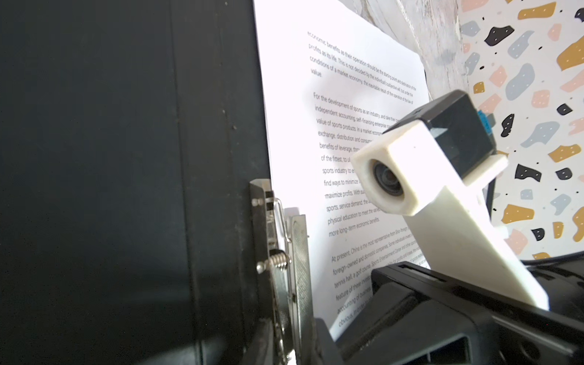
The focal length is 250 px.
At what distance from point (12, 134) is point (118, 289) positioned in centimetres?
4.3

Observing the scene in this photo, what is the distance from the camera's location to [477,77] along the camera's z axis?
1.787 ft

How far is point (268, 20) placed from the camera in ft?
0.40

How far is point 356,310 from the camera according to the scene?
0.14 meters

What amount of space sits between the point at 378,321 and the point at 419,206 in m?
0.06

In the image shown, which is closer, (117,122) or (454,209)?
(117,122)

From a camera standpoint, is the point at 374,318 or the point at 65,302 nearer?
the point at 65,302

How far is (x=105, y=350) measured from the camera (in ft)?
0.21

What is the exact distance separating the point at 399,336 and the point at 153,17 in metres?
0.14

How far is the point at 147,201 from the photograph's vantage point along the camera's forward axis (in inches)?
2.93

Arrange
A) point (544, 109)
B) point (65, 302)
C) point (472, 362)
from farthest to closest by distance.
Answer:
point (544, 109), point (472, 362), point (65, 302)

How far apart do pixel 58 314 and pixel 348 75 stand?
0.573 ft

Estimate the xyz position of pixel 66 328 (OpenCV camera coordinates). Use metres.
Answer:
(-0.056, 0.034, 0.058)

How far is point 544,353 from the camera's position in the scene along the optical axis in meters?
0.08

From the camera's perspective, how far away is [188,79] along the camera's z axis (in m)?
0.09

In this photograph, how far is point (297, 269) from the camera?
110 millimetres

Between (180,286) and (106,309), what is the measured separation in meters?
0.02

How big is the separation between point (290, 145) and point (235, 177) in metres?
0.04

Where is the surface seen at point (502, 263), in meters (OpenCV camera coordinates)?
(0.081, 0.029, 0.093)

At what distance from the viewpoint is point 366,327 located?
10.9cm

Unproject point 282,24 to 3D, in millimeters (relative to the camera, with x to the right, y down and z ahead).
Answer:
(-5, -75, 129)

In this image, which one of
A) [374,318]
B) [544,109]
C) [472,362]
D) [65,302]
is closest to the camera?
[65,302]
